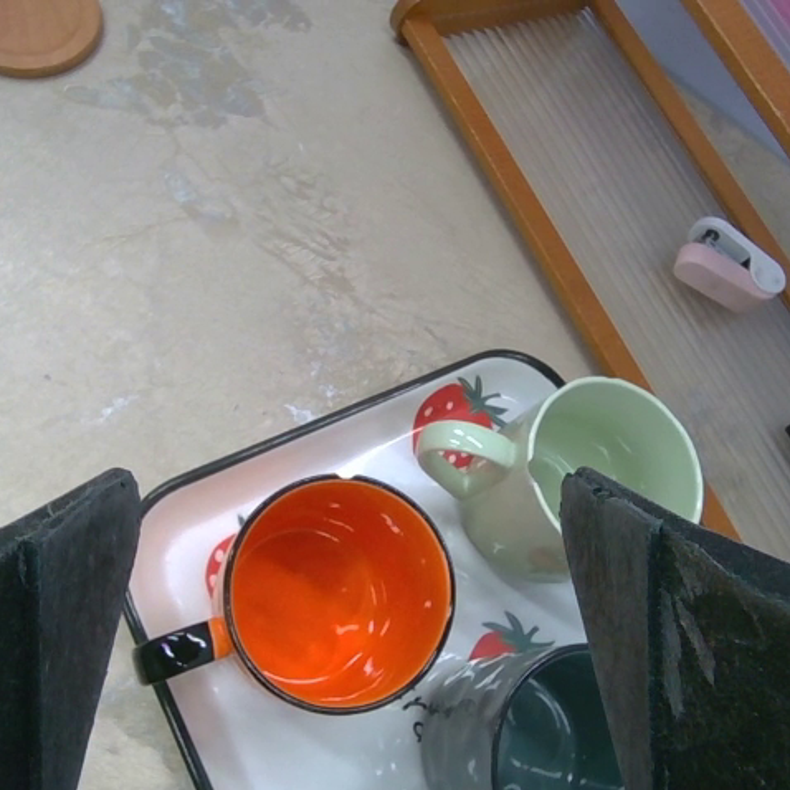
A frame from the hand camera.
How far do the fingertips need to slide left or right to match up with the orange cup at column 336, row 594? Answer in a sentence.
In the left-right direction, the orange cup at column 336, row 594 is displaced from the claw by 0.3 in left.
how far forward along the tool axis is the pale green cup at column 604, row 428 relative to the finger tips
Answer in a sentence.
Projected onto the approach axis, the distance from the fingertips to the pale green cup at column 604, row 428 comes to 5.1 in.
Tell the distance of the fingers tips to the tray at column 263, row 747. Answer in a sentence.
Measured from the fingertips, the tray at column 263, row 747 is 8.7 in away.
how far ahead of the gripper tips is the orange cup at column 336, row 594 along its axis
Answer in a sentence.
The gripper's remaining advance to be level with the orange cup at column 336, row 594 is 2.5 in.
Tell me whether the pale green cup at column 604, row 428 is left or right of the end effector. Answer in a sentence.
Relative to my fingers, the pale green cup at column 604, row 428 is on my right.
